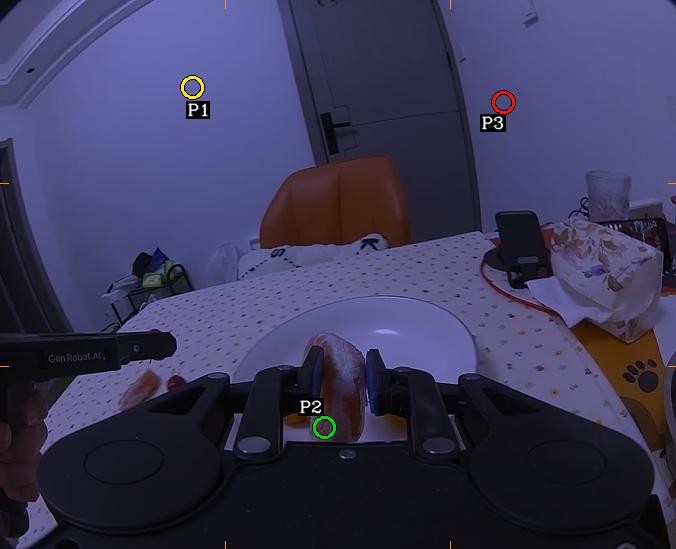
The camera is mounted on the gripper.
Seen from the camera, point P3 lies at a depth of 107 centimeters.
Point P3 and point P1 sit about 166 centimeters from each other.
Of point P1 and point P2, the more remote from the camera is point P1.
